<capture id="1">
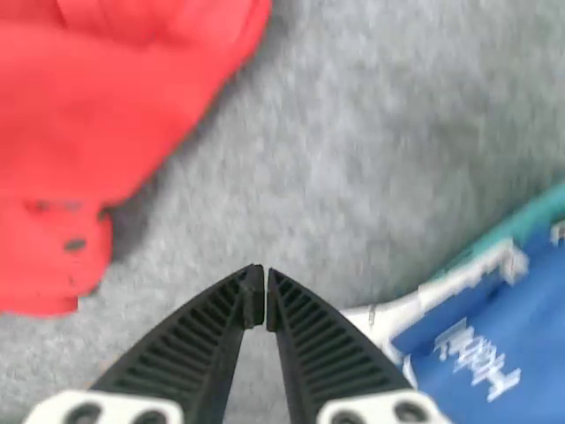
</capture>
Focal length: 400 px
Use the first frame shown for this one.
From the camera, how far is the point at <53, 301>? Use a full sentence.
The z-distance from the camera to the point at <53, 301> is 7.7 inches.
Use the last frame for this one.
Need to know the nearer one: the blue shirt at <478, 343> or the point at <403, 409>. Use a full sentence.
Between the blue shirt at <478, 343> and the point at <403, 409>, the lens is nearest to the point at <403, 409>.
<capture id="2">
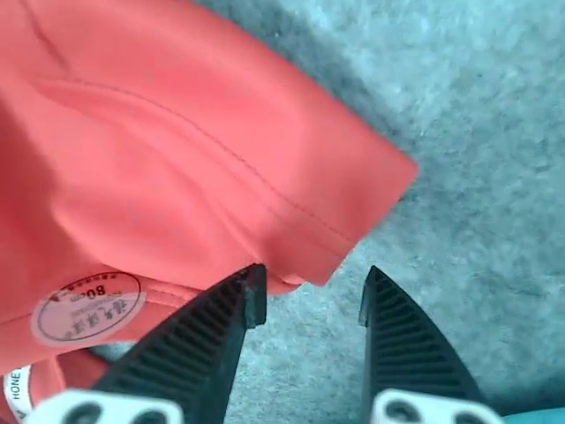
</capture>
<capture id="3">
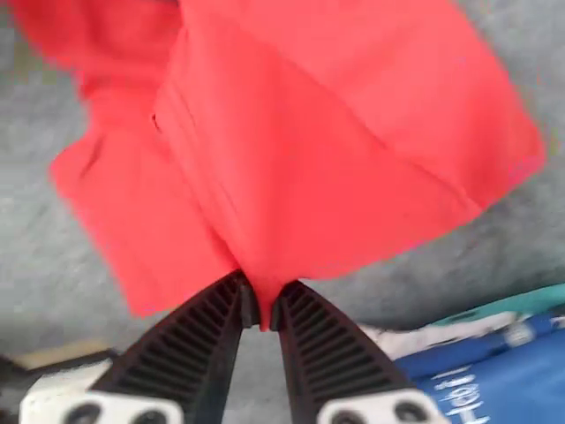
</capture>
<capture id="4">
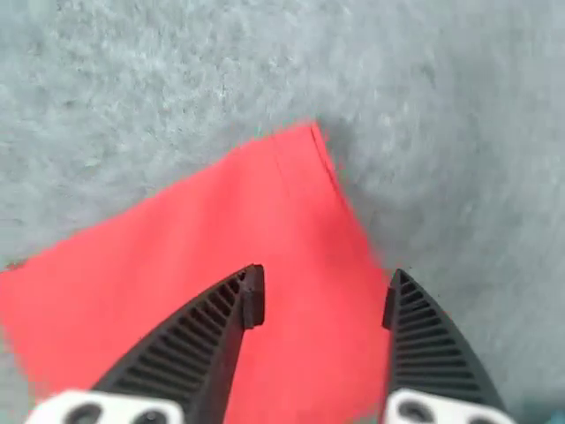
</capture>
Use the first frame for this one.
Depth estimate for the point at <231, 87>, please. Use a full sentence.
Seen from the camera, the point at <231, 87> lies at a depth of 8.1 inches.
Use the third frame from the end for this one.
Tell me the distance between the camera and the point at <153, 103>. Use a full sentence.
Relative to the camera, the point at <153, 103> sits at a depth of 4.7 inches.
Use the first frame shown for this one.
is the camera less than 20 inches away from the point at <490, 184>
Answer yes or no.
yes
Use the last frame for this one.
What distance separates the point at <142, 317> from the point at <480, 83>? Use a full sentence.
The estimated distance from the point at <480, 83> to the point at <142, 317> is 8.5 inches.
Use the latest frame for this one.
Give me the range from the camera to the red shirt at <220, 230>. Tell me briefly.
The red shirt at <220, 230> sits 7.9 inches from the camera.
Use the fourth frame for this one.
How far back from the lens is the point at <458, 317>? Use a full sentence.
The point at <458, 317> has a depth from the camera of 8.8 inches.
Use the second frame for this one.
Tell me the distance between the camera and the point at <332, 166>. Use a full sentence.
Looking through the camera, the point at <332, 166> is about 4.6 inches away.
